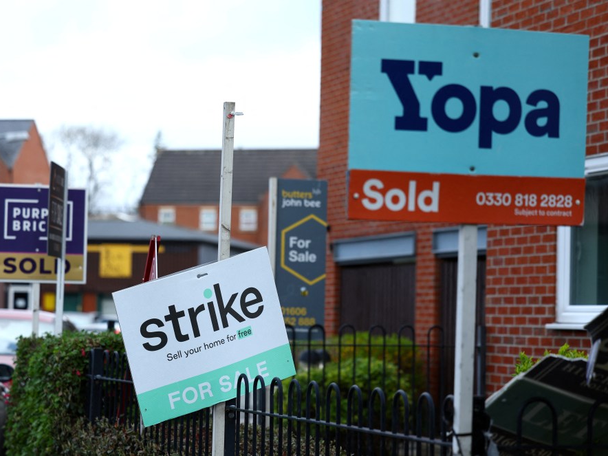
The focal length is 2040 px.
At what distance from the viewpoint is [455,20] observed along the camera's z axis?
24050 mm

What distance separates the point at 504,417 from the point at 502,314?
10.7 meters

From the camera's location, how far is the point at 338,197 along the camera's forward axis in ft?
91.5

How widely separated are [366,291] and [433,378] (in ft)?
13.6

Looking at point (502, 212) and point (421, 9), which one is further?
point (421, 9)

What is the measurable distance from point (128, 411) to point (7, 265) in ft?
29.6

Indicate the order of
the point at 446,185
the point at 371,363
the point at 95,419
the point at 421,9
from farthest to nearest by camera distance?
the point at 421,9 → the point at 371,363 → the point at 95,419 → the point at 446,185

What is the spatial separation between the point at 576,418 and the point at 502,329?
10.6 m

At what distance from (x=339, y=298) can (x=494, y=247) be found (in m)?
12.0

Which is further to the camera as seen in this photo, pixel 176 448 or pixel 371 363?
pixel 371 363

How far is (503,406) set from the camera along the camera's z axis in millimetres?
6728

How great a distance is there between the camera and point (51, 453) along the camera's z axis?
14.6 metres

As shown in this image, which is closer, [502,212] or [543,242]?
[502,212]

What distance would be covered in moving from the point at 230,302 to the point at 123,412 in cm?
305

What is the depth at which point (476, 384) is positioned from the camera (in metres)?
20.0

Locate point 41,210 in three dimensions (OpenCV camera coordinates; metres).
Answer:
(-2.79, -0.18, 21.70)

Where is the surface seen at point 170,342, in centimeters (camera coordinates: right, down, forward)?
(-70, 60, 1072)

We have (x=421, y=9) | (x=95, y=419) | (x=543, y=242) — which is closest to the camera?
(x=95, y=419)

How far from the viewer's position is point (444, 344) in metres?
24.3

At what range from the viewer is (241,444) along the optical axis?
1221cm

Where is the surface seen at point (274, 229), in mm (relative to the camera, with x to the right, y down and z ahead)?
(-357, 16, 24359)

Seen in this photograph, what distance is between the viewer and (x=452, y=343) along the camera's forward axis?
2432 cm

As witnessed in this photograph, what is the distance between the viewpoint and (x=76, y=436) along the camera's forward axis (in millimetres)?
13802
